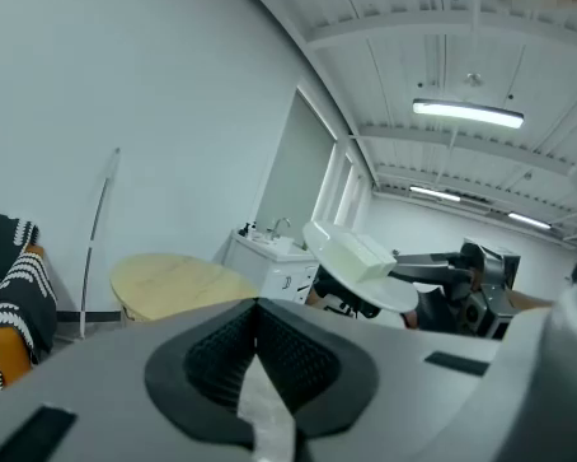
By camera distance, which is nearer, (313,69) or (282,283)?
(282,283)

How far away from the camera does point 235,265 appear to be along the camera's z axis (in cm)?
157.4

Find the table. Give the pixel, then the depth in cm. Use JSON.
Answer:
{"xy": [173, 279], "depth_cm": 64.8}

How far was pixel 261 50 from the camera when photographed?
3.908 feet

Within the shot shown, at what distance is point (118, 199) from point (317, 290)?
208.2 cm

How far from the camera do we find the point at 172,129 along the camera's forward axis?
36.25 inches

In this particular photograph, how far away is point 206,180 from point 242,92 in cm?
75.0

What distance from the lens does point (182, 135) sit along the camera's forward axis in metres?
0.987

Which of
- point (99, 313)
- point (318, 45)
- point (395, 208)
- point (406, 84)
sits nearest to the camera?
point (99, 313)

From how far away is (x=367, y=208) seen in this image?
538.2 cm

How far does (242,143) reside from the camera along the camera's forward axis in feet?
4.537

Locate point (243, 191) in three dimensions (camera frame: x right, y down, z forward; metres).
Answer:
(-0.379, -0.332, 1.561)

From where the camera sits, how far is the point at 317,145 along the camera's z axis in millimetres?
2574

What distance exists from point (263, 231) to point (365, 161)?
3215 millimetres

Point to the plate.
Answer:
(393,298)

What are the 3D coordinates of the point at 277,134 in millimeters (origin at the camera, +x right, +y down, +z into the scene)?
(-85, -919, 1685)

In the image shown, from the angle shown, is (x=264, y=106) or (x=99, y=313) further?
(x=264, y=106)

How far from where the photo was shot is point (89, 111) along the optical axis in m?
0.522

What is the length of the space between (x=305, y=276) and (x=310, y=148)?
1.647 m
